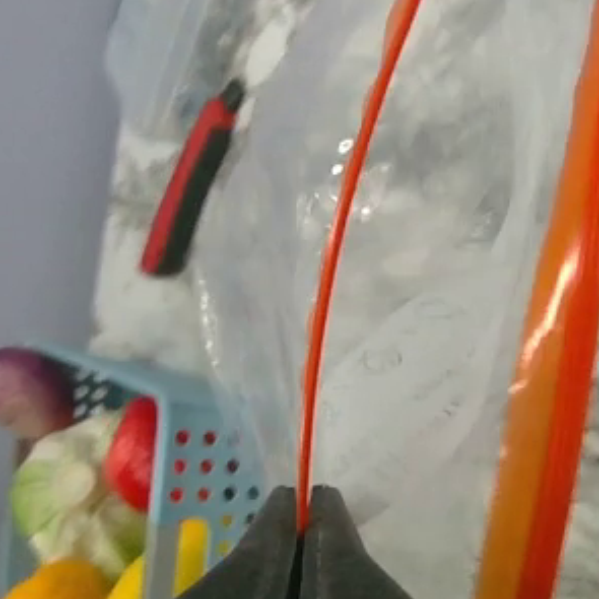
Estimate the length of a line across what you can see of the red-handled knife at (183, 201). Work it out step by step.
True size: about 14.5 cm
Edge pixels: (156, 276), (229, 82)
Size in the image = sqrt((229 - 156)^2 + (276 - 82)^2) = 207 px
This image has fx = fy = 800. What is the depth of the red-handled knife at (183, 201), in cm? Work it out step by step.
Depth = focal length * true size / size in the image = 800 * 14.5 / 207 = 56.0 cm
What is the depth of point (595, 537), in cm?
27.6
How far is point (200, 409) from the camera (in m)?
0.400
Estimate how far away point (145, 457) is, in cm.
44.2
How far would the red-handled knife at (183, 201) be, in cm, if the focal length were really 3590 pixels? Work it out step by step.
Depth = focal length * true size / size in the image = 3590 * 14.5 / 207 = 251.5 cm
